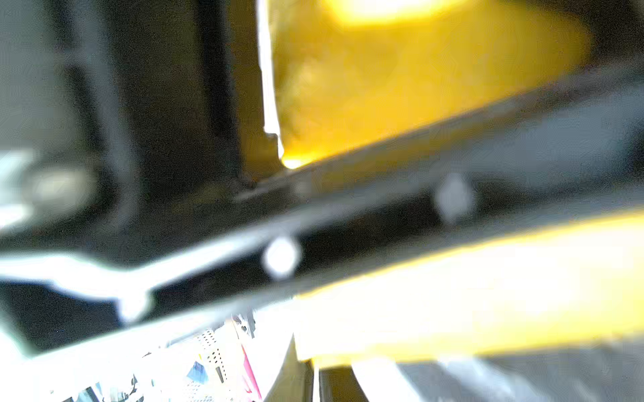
Distance of point (302, 313) from the lens in centimeters? A rough figure will do. 7 cm
In this picture, how far from the camera is point (303, 373) in centimeters? A rough figure will do. 6 cm
